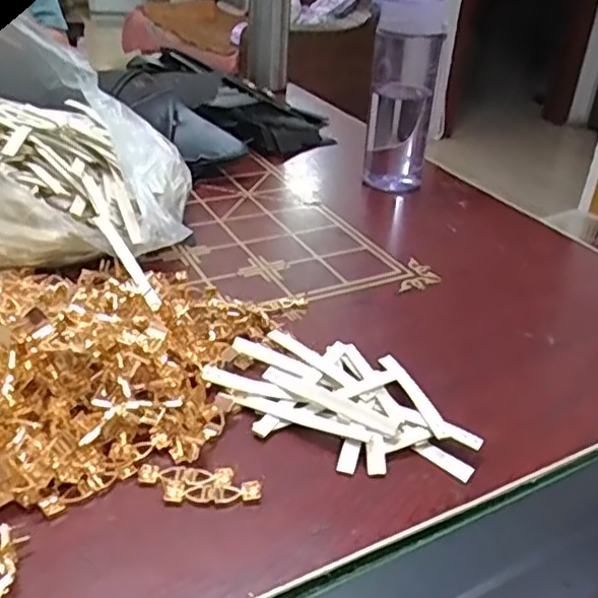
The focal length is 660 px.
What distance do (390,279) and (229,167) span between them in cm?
29.0

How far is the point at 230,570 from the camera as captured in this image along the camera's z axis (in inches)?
12.51

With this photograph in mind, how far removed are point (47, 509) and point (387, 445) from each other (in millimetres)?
188

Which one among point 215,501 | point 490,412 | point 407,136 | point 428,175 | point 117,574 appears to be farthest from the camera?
point 428,175

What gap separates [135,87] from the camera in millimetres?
783

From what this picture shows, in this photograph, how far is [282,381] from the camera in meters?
0.420

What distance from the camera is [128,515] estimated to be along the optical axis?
342mm

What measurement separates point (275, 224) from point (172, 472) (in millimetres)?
339

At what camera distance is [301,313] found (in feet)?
1.687

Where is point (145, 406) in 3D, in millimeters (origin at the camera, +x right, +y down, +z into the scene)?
(-89, 63, 385)

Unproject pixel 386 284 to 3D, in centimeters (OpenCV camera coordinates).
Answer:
(7.4, -1.2, 55.6)

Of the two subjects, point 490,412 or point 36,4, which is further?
point 36,4

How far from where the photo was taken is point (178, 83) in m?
0.791

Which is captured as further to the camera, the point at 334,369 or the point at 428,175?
the point at 428,175

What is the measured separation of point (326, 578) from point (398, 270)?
0.317 m

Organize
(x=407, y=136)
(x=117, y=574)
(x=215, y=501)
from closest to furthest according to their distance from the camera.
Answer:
(x=117, y=574)
(x=215, y=501)
(x=407, y=136)

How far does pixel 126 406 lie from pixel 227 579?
4.53 inches

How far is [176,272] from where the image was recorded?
1.830 ft

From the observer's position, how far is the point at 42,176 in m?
0.568

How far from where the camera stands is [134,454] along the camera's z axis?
375mm

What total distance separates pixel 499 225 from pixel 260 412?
38.1 cm

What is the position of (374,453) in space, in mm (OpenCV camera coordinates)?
(44, 90, 380)
